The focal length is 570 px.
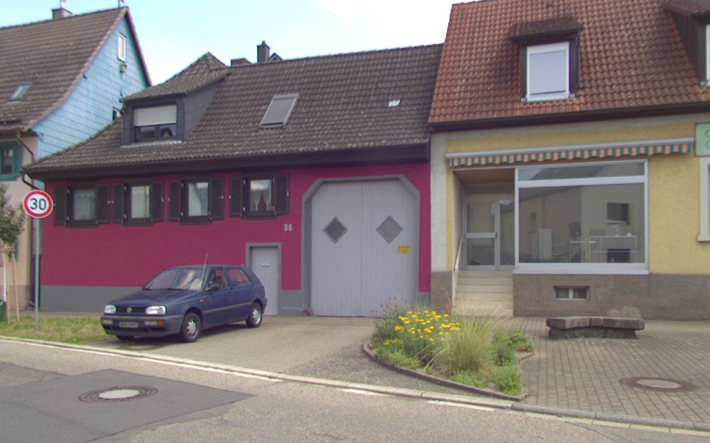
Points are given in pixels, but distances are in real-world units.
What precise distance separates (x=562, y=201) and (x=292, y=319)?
8975 millimetres

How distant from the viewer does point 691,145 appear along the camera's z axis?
1313 cm

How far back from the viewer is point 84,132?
2152 cm

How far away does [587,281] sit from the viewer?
1355cm

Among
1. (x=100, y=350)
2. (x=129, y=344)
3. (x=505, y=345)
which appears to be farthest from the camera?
(x=129, y=344)

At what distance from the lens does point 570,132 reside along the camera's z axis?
46.1 ft

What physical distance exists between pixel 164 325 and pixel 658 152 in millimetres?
11290

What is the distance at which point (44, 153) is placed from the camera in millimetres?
19552

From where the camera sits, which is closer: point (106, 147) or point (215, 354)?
point (215, 354)

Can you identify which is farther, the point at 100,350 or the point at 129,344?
the point at 129,344

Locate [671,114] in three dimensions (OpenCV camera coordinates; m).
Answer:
(7.18, -2.34, 13.44)

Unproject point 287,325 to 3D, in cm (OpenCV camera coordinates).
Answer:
(-165, 244, 1371)

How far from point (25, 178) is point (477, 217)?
15086 millimetres

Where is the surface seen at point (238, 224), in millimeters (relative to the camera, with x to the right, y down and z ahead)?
(-3373, 102, 16480)

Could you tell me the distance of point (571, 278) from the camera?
1368 cm

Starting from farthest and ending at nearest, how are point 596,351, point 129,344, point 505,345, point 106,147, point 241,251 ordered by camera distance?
point 106,147 → point 241,251 → point 129,344 → point 596,351 → point 505,345

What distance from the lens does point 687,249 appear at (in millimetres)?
13074

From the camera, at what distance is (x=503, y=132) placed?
1449cm

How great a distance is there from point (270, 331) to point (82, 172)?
8939mm

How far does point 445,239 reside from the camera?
14696 mm

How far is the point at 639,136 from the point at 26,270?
18520 millimetres

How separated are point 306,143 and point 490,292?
20.5ft

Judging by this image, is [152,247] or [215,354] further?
[152,247]
